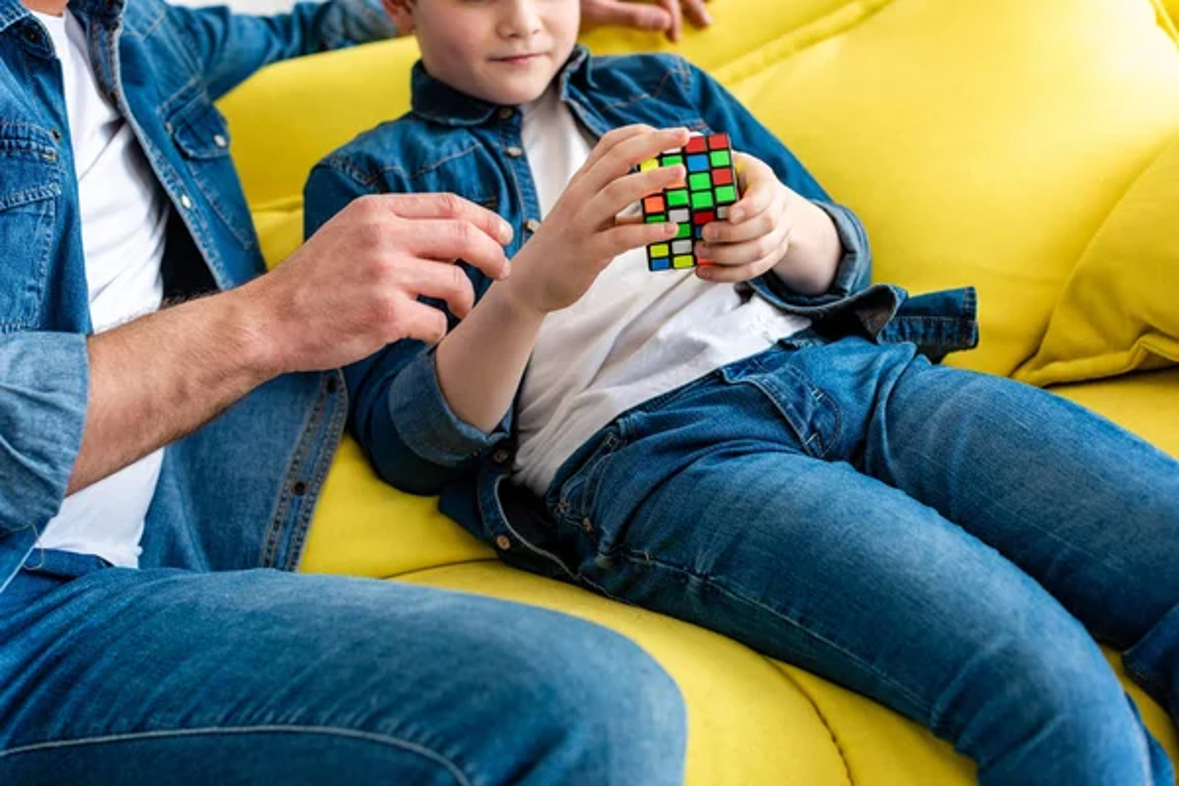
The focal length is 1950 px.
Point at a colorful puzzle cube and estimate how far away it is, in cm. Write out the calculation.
Location: (692, 199)
Edges: (663, 270), (718, 134)
Apparent span = sqrt((718 - 663)^2 + (270 - 134)^2) = 147 px
Actual span: about 9.1 cm
Distance = focal length * actual span / apparent span = 1950 * 9.1 / 147 = 120.7 cm
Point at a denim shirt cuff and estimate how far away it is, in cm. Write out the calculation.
Location: (435, 417)
Edges: (395, 380), (474, 456)
Apparent span = sqrt((474 - 395)^2 + (456 - 380)^2) = 110 px
Actual span: about 7.5 cm
Distance = focal length * actual span / apparent span = 1950 * 7.5 / 110 = 133.0 cm
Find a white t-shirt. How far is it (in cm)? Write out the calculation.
Location: (111, 285)
Edges: (67, 10), (118, 564)
Apparent span = sqrt((118 - 67)^2 + (564 - 10)^2) = 556 px
Actual span: about 39.2 cm
Distance = focal length * actual span / apparent span = 1950 * 39.2 / 556 = 137.5 cm
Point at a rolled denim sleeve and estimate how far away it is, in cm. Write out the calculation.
Location: (397, 374)
Edges: (327, 162), (437, 492)
Apparent span = sqrt((437 - 327)^2 + (492 - 162)^2) = 348 px
Actual span: about 24.6 cm
Distance = focal length * actual span / apparent span = 1950 * 24.6 / 348 = 137.8 cm
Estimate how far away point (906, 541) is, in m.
1.170
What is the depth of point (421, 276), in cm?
115.0
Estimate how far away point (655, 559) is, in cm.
125.5
